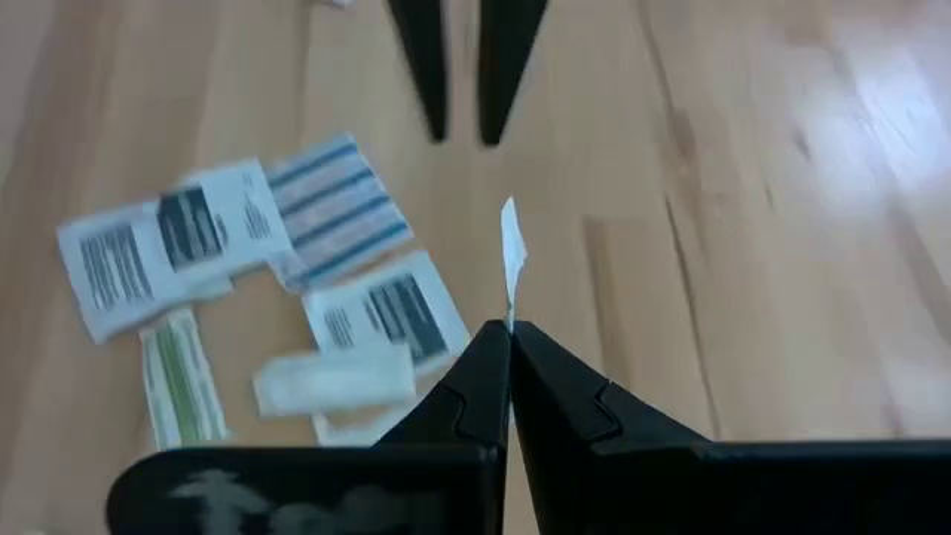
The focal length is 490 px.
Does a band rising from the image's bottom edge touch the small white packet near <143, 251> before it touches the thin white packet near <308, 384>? no
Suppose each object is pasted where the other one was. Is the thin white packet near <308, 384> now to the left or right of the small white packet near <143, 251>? left
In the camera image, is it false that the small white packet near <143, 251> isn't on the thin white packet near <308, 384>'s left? yes
